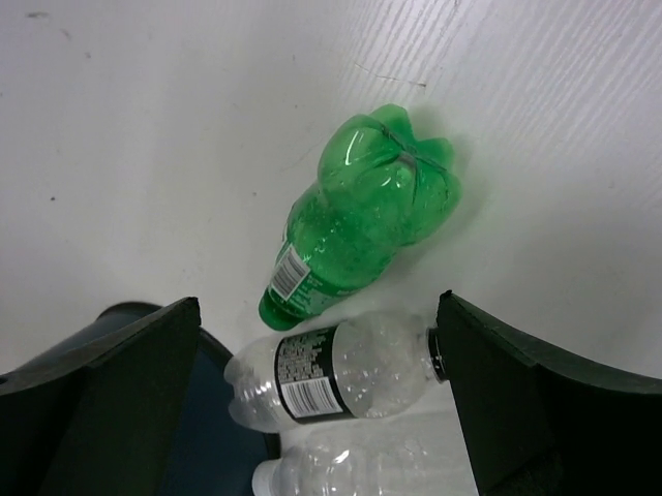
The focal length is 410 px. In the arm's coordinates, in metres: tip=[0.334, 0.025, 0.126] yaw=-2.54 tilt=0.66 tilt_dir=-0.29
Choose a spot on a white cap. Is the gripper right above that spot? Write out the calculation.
White cap: pixel (263, 475)
Spot straight below the gripper: (364, 260)
Gap right in the image ≈ -0.093 m
Gap up in the image ≈ -0.214 m
Image right, in the arm's axes = (cos(yaw), sin(yaw)) = (cos(-2.54), sin(-2.54)) = (-0.824, -0.566)
Image up, in the arm's axes = (-sin(yaw), cos(yaw)) = (0.566, -0.824)
Move = gap right × image right + gap up × image up = -0.093 × (-0.824, -0.566) + (-0.214) × (0.566, -0.824) = (-0.044, 0.229) m
Target = tip + move = (0.334, 0.025) + (-0.044, 0.229) = (0.290, 0.254) m
Distance to move = √((-0.044)² + 0.229²) = 0.233 m
Lined up (within 0.02 m)? 0.233 ≥ 0.02, so no
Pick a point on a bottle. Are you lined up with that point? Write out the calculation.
Bottle: pixel (366, 367)
Spot straight below the gripper: (364, 260)
Gap right in the image ≈ -0.006 m
Gap up in the image ≈ -0.074 m
Image right, in the arm's axes = (cos(yaw), sin(yaw)) = (cos(-2.54), sin(-2.54)) = (-0.824, -0.566)
Image up, in the arm's axes = (-sin(yaw), cos(yaw)) = (0.566, -0.824)
Move = gap right × image right + gap up × image up = -0.006 × (-0.824, -0.566) + (-0.074) × (0.566, -0.824) = (-0.037, 0.064) m
Target = tip + move = (0.334, 0.025) + (-0.037, 0.064) = (0.297, 0.089) m
Distance to move = √((-0.037)² + 0.064²) = 0.074 m
Lined up (within 0.02 m)? 0.074 ≥ 0.02, so no
